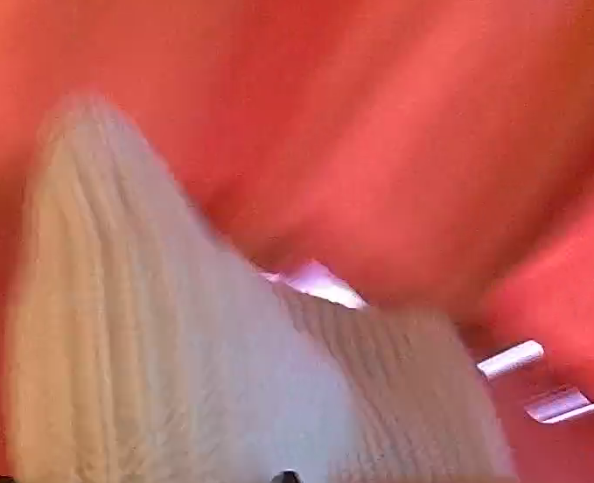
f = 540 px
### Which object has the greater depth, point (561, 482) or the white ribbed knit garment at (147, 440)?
point (561, 482)

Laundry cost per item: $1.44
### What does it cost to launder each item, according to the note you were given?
$1.44 per item

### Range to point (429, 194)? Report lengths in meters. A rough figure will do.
0.50 meters

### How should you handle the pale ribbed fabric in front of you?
Grip it gently by a fold and lift slowly so the knit doesn't stretch or snag.

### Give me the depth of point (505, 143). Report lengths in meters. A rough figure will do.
0.48 meters

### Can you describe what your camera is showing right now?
A pale, ribbed piece of fabric rises in a peak in front of a blurry red backdrop, with a few bright whitish patches on the right.

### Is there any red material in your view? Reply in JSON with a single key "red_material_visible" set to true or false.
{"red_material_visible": true}

